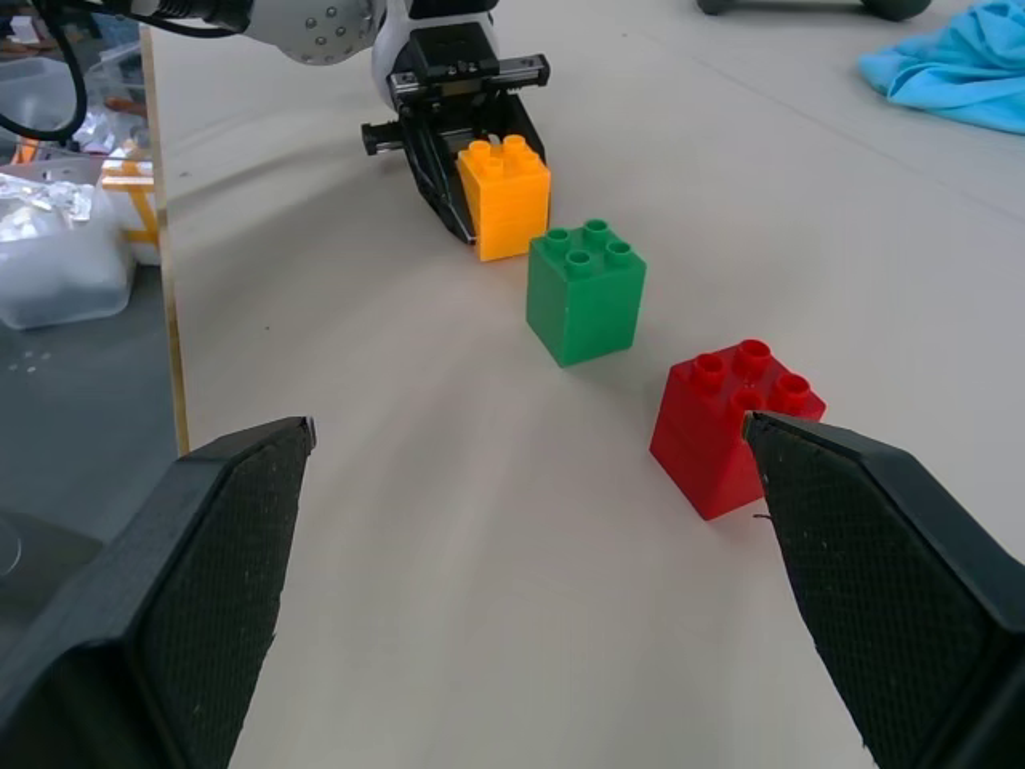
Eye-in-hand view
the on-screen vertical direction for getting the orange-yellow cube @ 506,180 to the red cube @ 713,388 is down
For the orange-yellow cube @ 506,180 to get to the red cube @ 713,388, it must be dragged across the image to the right.
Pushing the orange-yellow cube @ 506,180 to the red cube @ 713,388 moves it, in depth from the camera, closer
